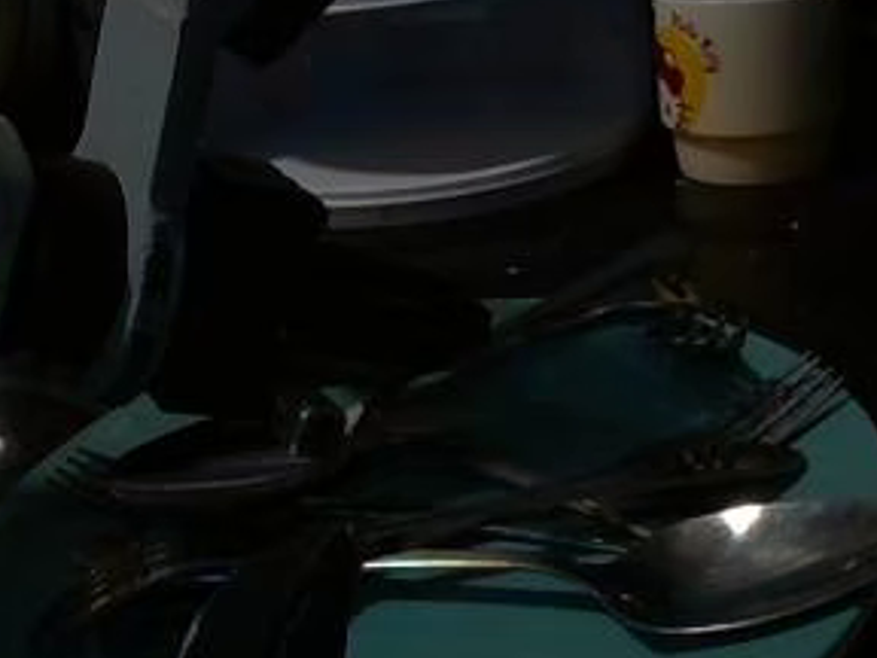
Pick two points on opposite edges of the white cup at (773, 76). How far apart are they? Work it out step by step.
Real size ≈ 7.8 cm
Opposite edges: (659, 76), (841, 76)
Size in the image = 841 - 659 = 182 px
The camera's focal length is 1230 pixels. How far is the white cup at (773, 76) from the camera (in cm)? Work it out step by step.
Depth = focal length × real size / size in the image = 1230 × 7.8 / 182 = 52.7 cm
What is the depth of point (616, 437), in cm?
32.6
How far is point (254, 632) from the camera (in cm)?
8.8
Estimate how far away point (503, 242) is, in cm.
51.5
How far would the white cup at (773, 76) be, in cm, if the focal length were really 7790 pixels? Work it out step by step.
Depth = focal length × real size / size in the image = 7790 × 7.8 / 182 = 333.9 cm
